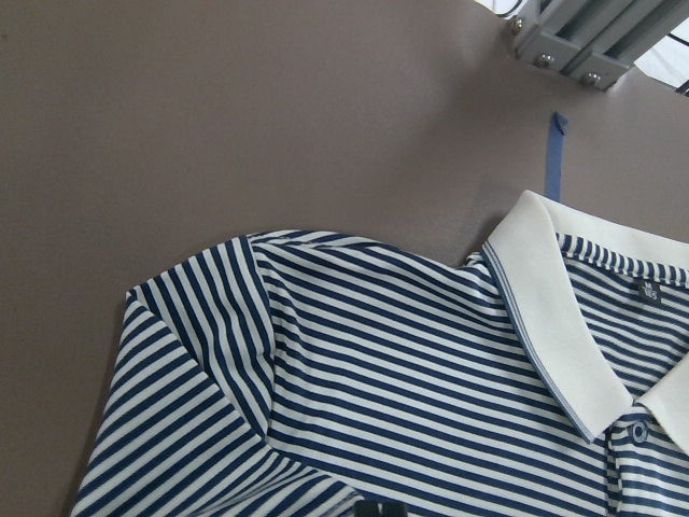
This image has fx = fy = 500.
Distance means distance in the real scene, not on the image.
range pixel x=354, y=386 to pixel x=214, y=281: 7.3cm.
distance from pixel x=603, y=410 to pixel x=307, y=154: 18.5cm.
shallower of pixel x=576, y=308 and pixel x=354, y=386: Pixel x=354, y=386.
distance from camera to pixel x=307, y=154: 24.3cm.
